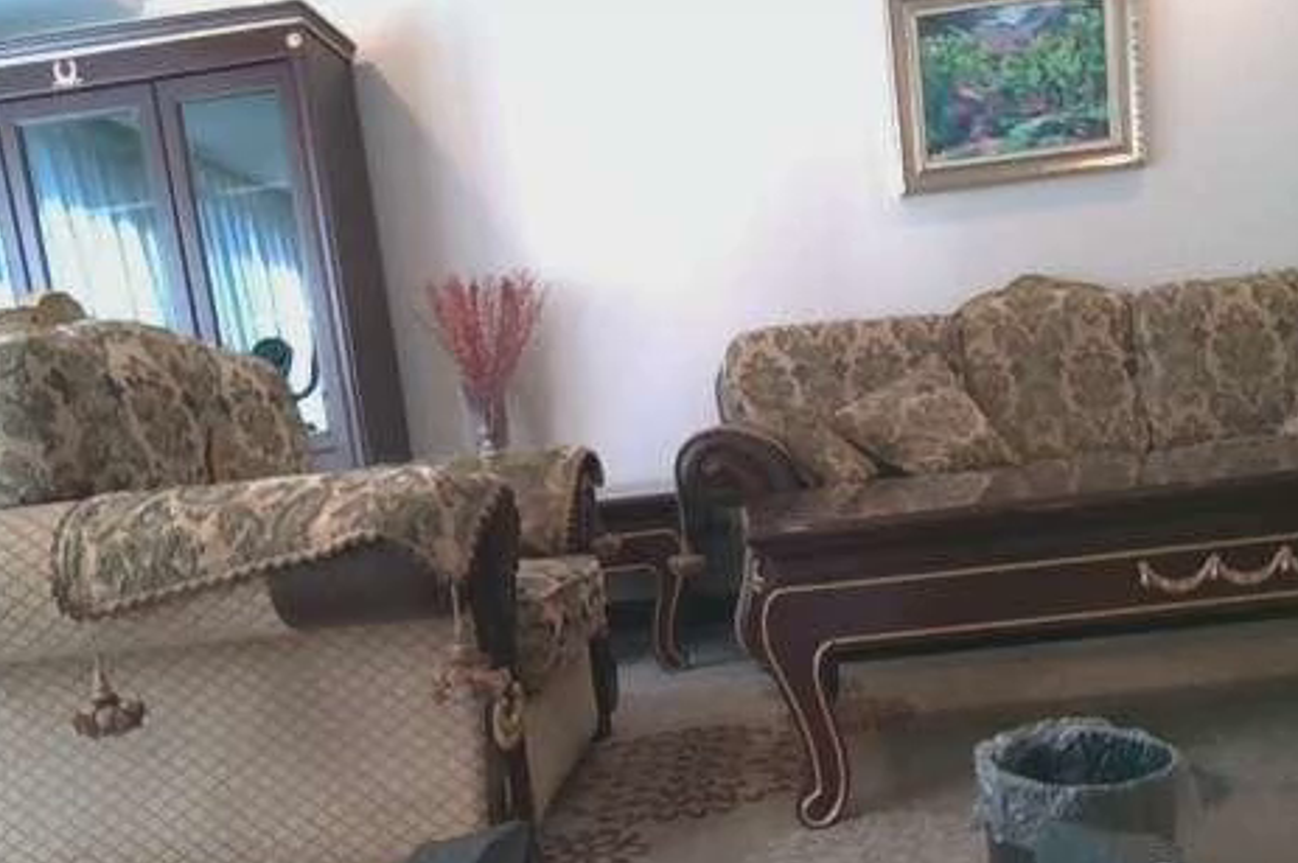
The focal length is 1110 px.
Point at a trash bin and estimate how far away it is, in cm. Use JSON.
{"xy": [1080, 797], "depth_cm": 114.4}
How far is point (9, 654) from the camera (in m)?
1.55
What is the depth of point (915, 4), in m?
3.54
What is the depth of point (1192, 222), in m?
3.60
